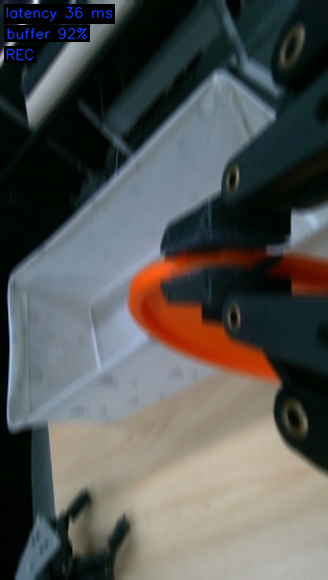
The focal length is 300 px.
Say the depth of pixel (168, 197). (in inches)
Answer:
20 in.
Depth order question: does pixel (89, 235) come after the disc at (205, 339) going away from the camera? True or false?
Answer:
True.
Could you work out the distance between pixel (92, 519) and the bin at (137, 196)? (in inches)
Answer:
21 in.
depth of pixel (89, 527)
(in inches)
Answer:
19 in.
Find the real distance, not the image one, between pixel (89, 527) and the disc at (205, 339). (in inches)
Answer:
19 in.
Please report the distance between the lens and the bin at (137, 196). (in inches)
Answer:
19 in.
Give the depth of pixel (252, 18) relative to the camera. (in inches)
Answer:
68 in.
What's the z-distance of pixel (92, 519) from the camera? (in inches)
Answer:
19 in.
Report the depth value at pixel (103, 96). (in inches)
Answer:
62 in.
